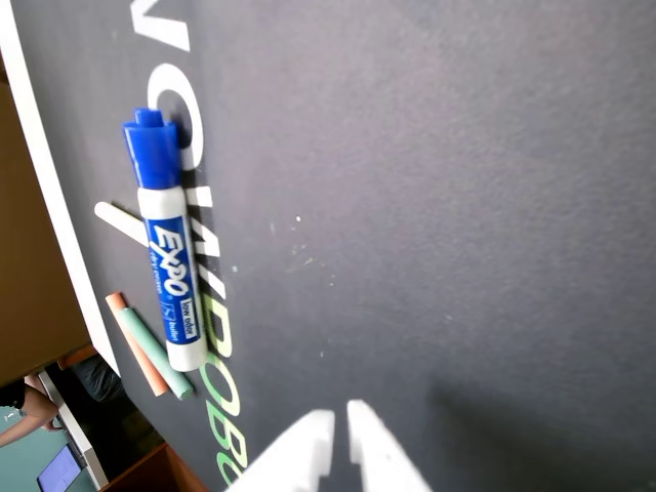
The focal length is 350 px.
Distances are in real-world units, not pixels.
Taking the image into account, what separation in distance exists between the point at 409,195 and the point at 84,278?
0.34 metres

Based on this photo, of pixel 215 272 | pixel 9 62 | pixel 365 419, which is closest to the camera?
pixel 365 419

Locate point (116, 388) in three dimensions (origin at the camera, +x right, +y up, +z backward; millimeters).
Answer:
(-822, -541, -1397)

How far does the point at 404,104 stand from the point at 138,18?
0.381 ft

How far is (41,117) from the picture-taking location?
254mm

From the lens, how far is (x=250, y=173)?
0.12 metres

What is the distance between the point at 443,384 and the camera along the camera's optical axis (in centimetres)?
9.3

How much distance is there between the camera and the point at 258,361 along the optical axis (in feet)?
0.51

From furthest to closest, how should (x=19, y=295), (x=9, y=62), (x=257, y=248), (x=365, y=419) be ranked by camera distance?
(x=19, y=295) > (x=9, y=62) > (x=257, y=248) > (x=365, y=419)

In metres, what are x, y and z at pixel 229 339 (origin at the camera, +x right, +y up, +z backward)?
(-0.046, -0.042, -0.168)

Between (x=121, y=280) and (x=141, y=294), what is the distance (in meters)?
0.03

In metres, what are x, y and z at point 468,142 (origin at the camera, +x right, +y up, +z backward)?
(0.028, 0.021, -0.070)

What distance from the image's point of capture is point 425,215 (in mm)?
81

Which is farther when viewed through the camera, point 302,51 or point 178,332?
point 178,332

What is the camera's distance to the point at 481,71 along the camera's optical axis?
0.213ft

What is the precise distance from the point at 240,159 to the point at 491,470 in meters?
0.12

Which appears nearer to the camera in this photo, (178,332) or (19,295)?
(178,332)

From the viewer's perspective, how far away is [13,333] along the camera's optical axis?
0.41 metres

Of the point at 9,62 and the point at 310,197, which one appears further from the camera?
the point at 9,62

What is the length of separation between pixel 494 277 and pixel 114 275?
10.30 inches

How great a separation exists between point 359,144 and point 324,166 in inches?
0.51

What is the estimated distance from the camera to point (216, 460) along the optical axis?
24.1cm

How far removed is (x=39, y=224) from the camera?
40.8 cm
